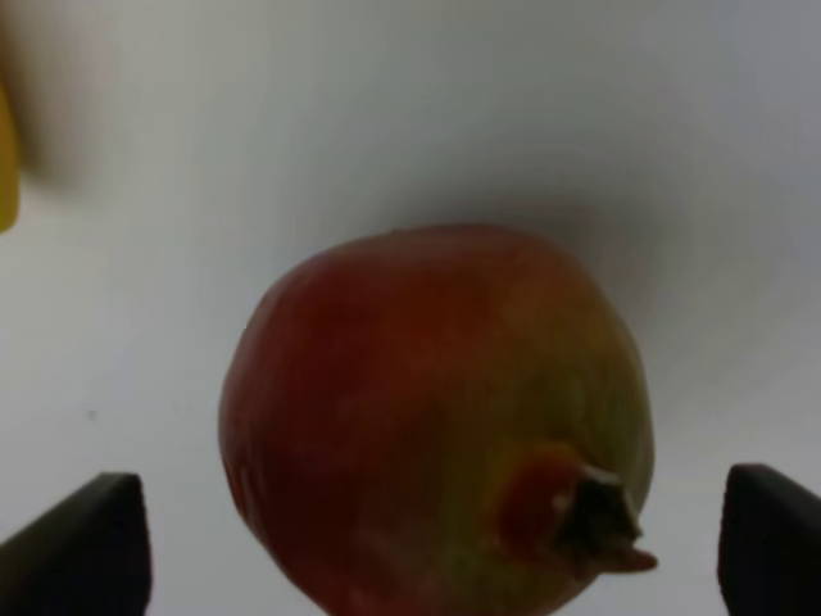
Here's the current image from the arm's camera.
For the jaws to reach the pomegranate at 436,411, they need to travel 1 mm left, 20 mm up and 4 mm back.
